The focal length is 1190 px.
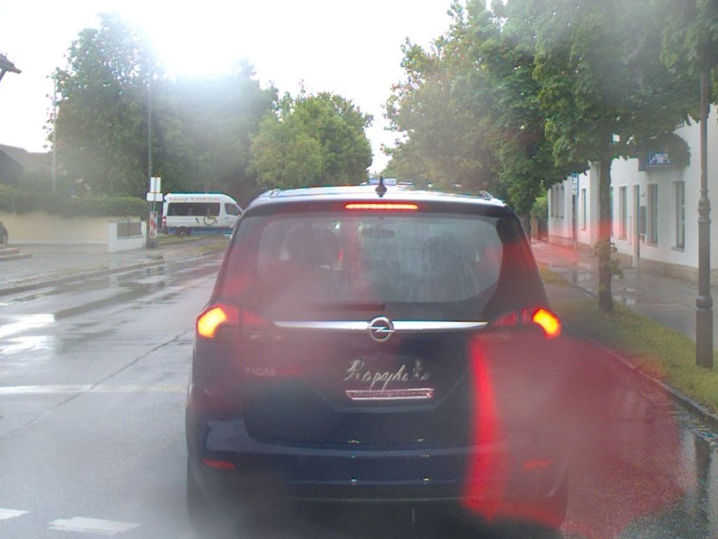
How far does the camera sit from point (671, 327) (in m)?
15.7

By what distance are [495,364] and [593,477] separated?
610mm

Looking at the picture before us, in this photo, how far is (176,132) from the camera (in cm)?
5704

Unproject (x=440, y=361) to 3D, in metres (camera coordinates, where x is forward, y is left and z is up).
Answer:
(5.01, -0.34, -0.37)

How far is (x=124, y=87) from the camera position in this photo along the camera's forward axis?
61.1 m

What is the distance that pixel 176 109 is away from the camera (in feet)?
193

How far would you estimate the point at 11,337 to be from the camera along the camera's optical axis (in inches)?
622

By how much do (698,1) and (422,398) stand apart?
5398 millimetres

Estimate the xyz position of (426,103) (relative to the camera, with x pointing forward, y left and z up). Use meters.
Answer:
(55.61, -3.18, 7.43)

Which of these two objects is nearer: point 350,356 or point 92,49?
point 350,356

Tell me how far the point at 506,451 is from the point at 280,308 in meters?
1.10

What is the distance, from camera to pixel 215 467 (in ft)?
16.8

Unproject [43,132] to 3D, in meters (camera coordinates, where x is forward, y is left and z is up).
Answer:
(59.29, 15.51, 6.42)

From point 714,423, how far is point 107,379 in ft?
18.8

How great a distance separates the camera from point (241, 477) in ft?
16.4

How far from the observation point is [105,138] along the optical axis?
184 ft

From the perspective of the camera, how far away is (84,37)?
59.5m

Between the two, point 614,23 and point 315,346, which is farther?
point 614,23

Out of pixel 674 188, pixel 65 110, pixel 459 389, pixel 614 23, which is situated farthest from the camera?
pixel 65 110

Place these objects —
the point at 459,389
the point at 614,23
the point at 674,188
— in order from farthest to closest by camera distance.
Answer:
the point at 674,188 > the point at 614,23 > the point at 459,389

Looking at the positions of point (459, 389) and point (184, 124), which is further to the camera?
point (184, 124)

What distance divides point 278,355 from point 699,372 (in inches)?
258

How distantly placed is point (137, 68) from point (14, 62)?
17656 mm
